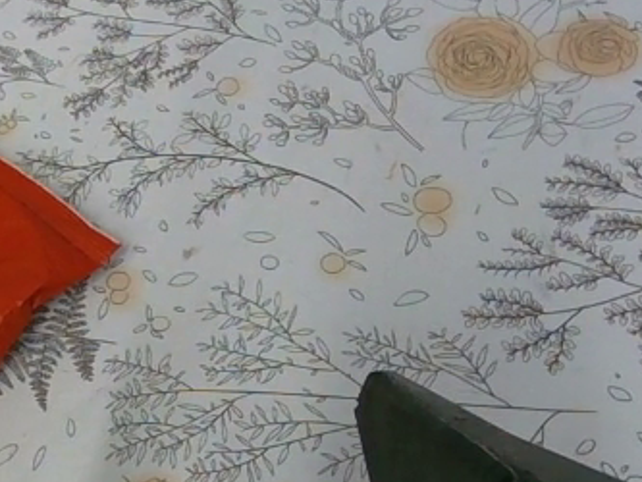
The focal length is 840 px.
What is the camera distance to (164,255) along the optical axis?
30.8 centimetres

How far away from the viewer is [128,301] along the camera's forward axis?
29.9cm

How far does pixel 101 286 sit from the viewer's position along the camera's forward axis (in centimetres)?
30.3

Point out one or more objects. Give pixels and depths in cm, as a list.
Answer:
- floral-patterned bench [502,203]: 31.4 cm

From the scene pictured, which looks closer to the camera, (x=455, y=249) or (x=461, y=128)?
(x=455, y=249)

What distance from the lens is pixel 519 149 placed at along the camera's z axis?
324 mm

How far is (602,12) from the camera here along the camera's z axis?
35.0cm

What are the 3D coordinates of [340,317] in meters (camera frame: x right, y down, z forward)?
(0.005, 0.026, 0.295)

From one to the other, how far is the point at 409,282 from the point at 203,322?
2.86 inches

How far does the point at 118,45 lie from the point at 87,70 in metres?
0.017

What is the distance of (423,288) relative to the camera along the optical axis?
300 millimetres

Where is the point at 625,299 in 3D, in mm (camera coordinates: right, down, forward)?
(95, 20, 297)

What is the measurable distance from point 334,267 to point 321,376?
41 millimetres

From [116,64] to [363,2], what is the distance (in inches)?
4.11

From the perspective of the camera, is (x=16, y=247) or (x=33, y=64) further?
(x=33, y=64)

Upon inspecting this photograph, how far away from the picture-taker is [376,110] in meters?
0.334

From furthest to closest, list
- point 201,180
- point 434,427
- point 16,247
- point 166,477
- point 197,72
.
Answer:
point 197,72
point 201,180
point 16,247
point 166,477
point 434,427

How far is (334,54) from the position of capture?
13.64 inches
